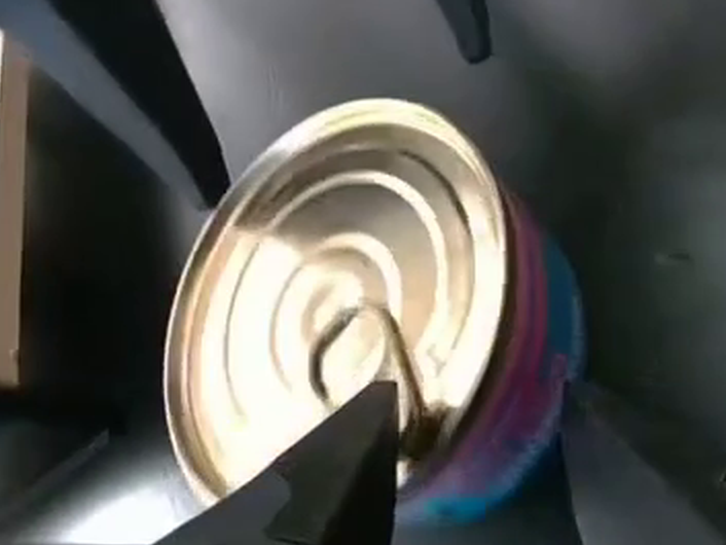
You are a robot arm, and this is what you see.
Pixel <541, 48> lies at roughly 16.8cm from the camera.
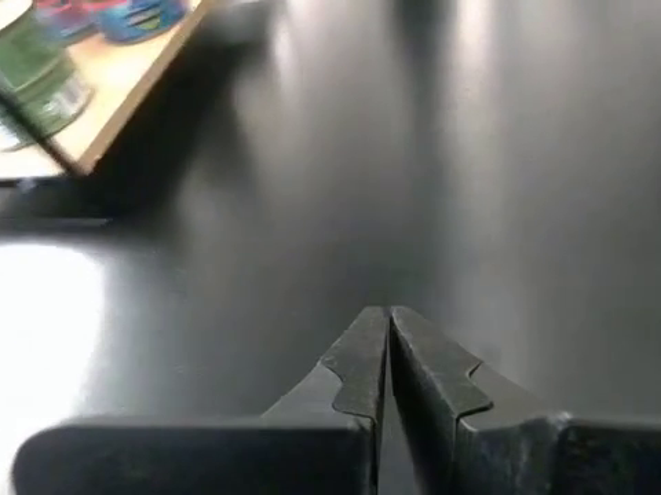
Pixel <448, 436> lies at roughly 6.3cm from the camera.
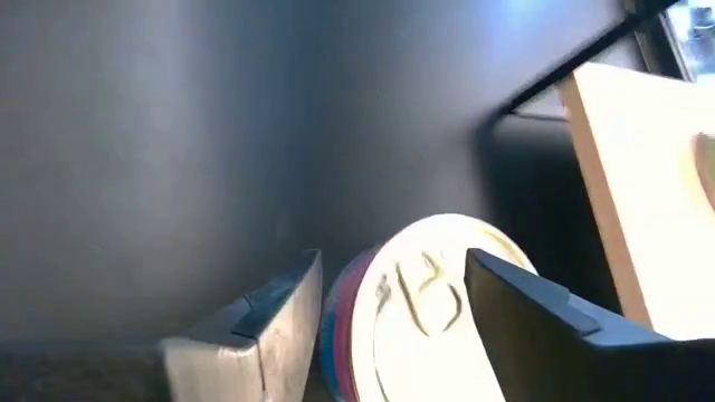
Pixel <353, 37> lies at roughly 19.1cm from the camera.
